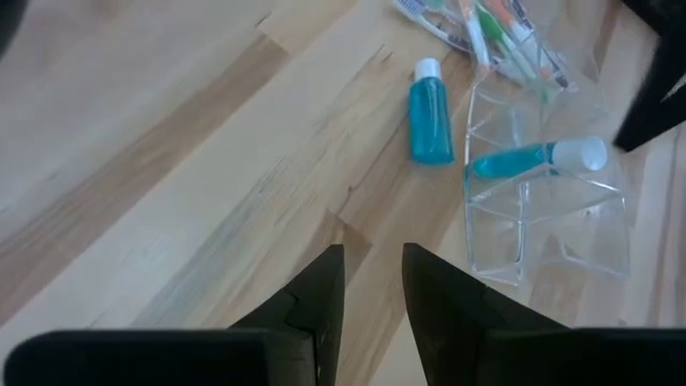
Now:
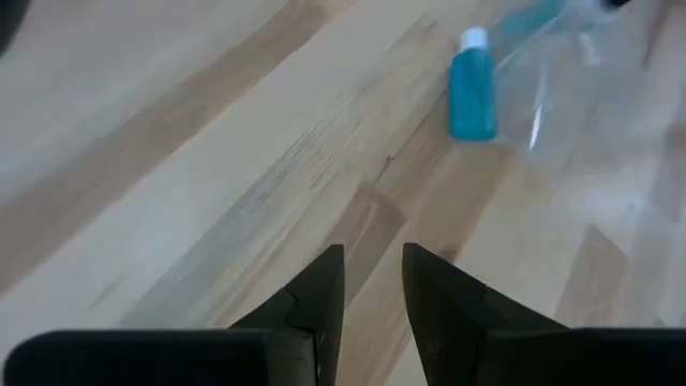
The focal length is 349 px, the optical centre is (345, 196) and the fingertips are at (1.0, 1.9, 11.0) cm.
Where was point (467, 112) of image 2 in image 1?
[425, 138]
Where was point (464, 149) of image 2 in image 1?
[424, 173]
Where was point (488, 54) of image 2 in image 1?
[441, 82]
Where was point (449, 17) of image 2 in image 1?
[404, 49]
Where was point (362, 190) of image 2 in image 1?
[327, 219]
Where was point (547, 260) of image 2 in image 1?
[509, 273]
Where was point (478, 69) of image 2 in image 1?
[433, 97]
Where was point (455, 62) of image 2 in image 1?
[412, 91]
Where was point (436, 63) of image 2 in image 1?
[394, 93]
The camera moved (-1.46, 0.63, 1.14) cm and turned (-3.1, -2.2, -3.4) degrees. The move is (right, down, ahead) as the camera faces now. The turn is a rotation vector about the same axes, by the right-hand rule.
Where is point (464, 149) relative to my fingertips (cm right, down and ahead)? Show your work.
Same point in image 1: (424, 173)
Lens distortion: small
With the camera's turn undone = (424, 173) rotated by (3.1, 2.2, 3.4) degrees = (440, 159)
Shift in x = 440 − 464 = -24 px
Pixels from centre = 440 − 345 = 95 px
Depth = (focal length × move right − pixels from centre × move ahead) / shift = (349 × (-1.46) − 95 × 1.14) / (-24) = (-509.54 − 108.3) / (-24) = -617.84 / (-24) = 25.7 cm
Right of the camera = (x − centre x) × depth / focal length = (464 − 345) × 25.7 / 349 = 8.8 cm
Down from the camera = (y − centre y) × depth / focal length = (149 − 196) × 25.7 / 349 = -3.5 cm
Offset = (right, down, depth) − fingertips = (8.8, -3.5, 25.7) − (1.0, 1.9, 11.0) = (7.8, -5.4, 14.7) cm
Would closing now pinch that exact spot? no
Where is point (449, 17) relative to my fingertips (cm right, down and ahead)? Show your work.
Same point in image 1: (404, 49)
Lens distortion: small
With the camera's turn undone = (404, 49) rotated by (3.1, 2.2, 3.4) degrees = (429, 29)
Shift in x = 429 − 449 = -20 px
Pixels from centre = 429 − 345 = 84 px
Depth = (focal length × move right − pixels from centre × move ahead) / shift = (349 × (-1.46) − 84 × 1.14) / (-20) = (-509.54 − 95.76) / (-20) = -605.3 / (-20) = 30.3 cm
Right of the camera ≈ 9.2 cm
Down from the camera ≈ -15.7 cm
Offset = (right, down, depth) − fingertips = (9.2, -15.7, 30.3) − (1.0, 1.9, 11.0) = (8.2, -17.6, 19.3) cm
Would closing now pinch that exact spot? no
